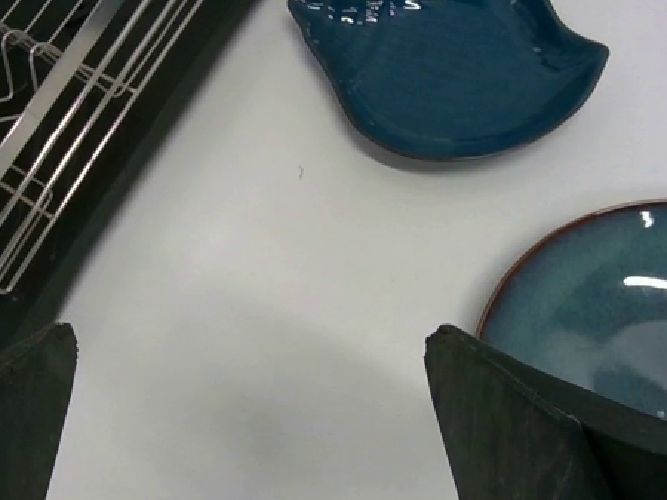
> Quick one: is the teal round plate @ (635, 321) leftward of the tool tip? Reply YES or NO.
NO
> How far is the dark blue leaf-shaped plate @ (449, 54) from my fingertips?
about 316 mm
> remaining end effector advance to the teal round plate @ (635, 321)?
about 99 mm
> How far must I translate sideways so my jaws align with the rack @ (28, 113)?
left 126 mm
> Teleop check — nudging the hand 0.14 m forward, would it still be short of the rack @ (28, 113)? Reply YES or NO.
YES
